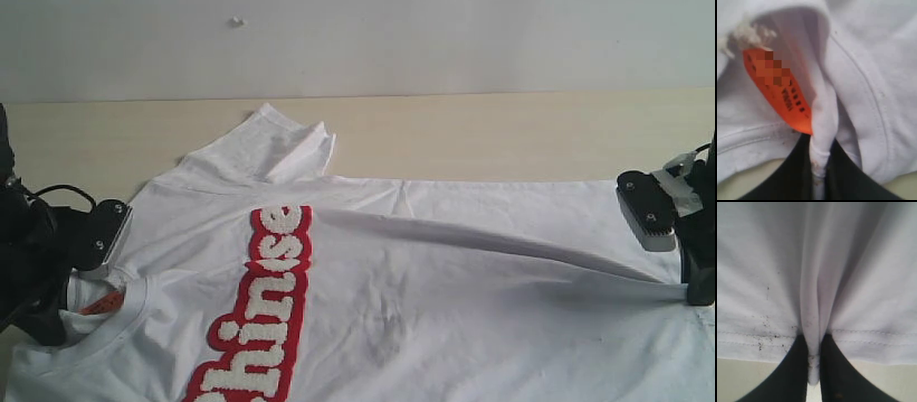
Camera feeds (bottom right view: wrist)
Of the spot at [726, 212] and the hem at [813, 339], which sits deeper in the scene? Reply in plain English.
The hem at [813, 339] is the more distant one.
In this picture, how far from the camera is the spot at [836, 394]? I need it in millimetres. Reply in plain English.
It's 65 mm away.
distance from camera to the spot at [738, 282]? I need it in millimetres. Reply in plain English.
Roughly 102 mm.
distance the hem at [813, 339] and the spot at [843, 342]
I need it in millimetres. Reply in plain English.
Close to 18 mm.
Please give distance of the spot at [726, 212] from the spot at [824, 265]. I need it in millimetres. Reply in plain English.
Best guess: 48 mm.
Tell me how far into the scene the spot at [793, 213] sits, measured from the camera. I need it in millimetres. Reply in plain English.
86 mm from the camera.
